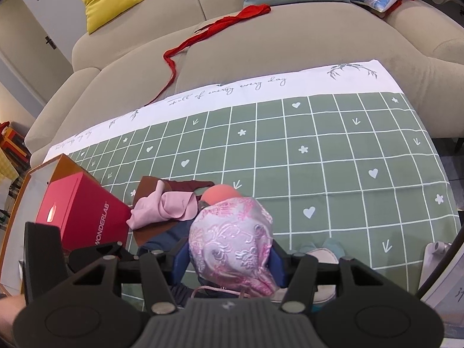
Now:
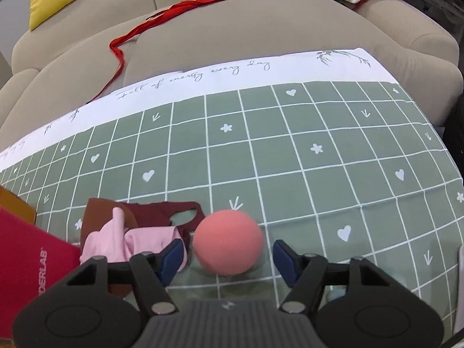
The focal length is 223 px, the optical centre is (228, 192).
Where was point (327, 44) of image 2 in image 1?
[345, 58]
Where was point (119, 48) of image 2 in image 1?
[172, 59]
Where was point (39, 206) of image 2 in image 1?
[103, 181]
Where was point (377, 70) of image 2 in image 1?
[382, 81]
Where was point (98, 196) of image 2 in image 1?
[149, 175]
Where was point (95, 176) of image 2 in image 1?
[149, 161]
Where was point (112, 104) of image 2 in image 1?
[164, 109]
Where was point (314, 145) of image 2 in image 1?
[302, 147]
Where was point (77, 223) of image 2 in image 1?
[132, 192]
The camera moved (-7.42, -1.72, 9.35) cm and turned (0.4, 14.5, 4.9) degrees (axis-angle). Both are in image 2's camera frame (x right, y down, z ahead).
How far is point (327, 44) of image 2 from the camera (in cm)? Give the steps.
Same point in image 1: (345, 58)
Lens distortion: too large to triangulate
Estimated depth ≈ 35.5 cm
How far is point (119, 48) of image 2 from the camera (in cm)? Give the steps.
Same point in image 1: (172, 59)
Lens distortion: too large to triangulate
Estimated depth ≈ 46.3 cm
